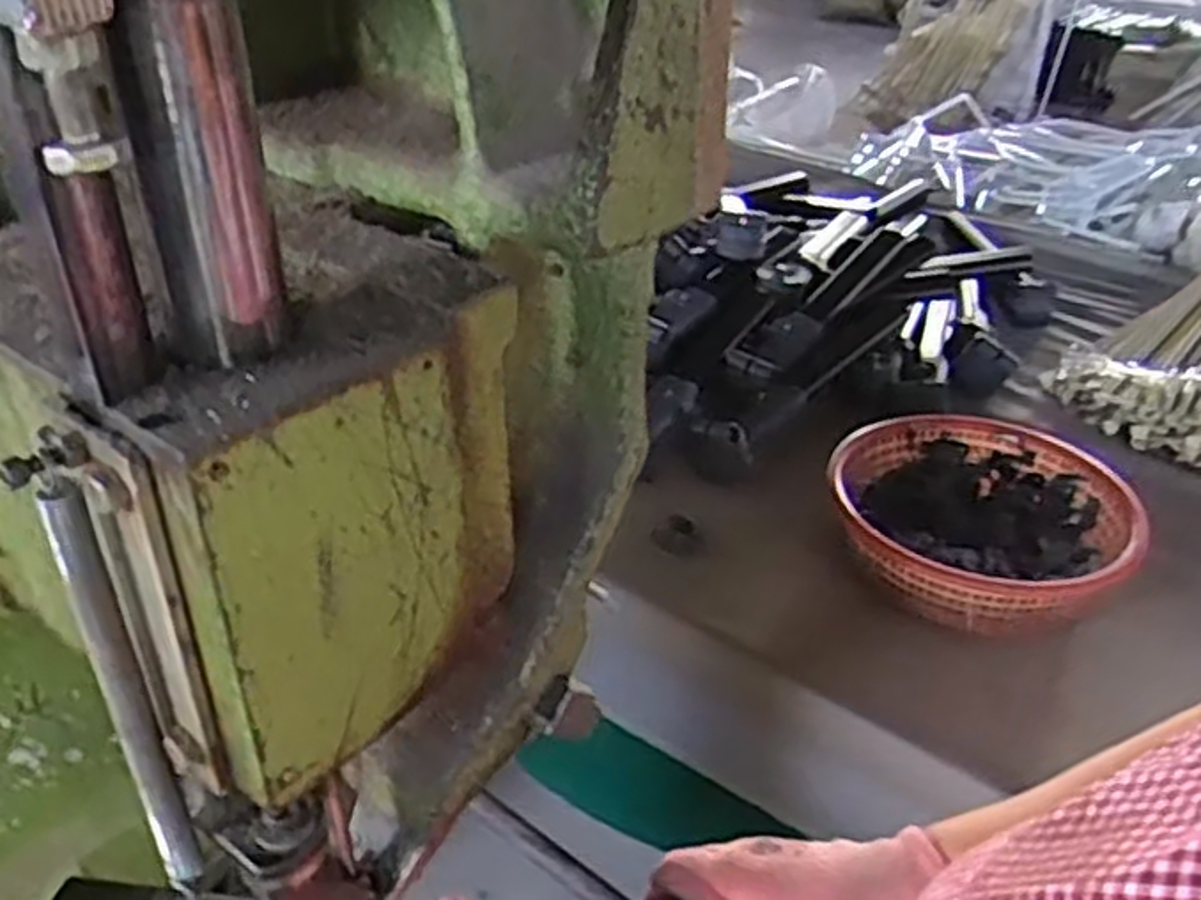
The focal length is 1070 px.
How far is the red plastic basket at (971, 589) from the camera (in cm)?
112.3
